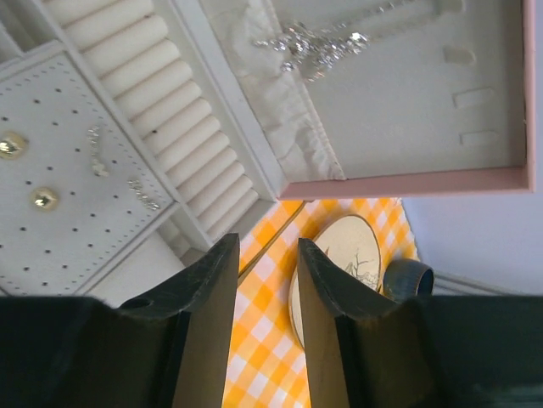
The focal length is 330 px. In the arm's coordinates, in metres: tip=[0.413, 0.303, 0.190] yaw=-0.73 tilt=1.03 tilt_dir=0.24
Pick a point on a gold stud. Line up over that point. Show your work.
Gold stud: at (13, 144)
Spot straight below the gripper: (171, 221)
Offset right in the image ≈ -0.081 m
Offset up in the image ≈ 0.044 m
Image right, in the arm's axes = (cos(yaw), sin(yaw)) = (cos(-0.73), sin(-0.73)) = (0.745, -0.667)
Image up, in the arm's axes = (-sin(yaw), cos(yaw)) = (0.667, 0.745)
Move = offset right × image right + offset up × image up = -0.081 × (0.745, -0.667) + 0.044 × (0.667, 0.745) = (-0.031, 0.087) m
Target = tip + move = (0.413, 0.303) + (-0.031, 0.087) = (0.382, 0.390) m
Distance to move = √((-0.031)² + 0.087²) = 0.092 m
Lined up before the move (within 0.02 m)? 0.092 ≥ 0.02, so no
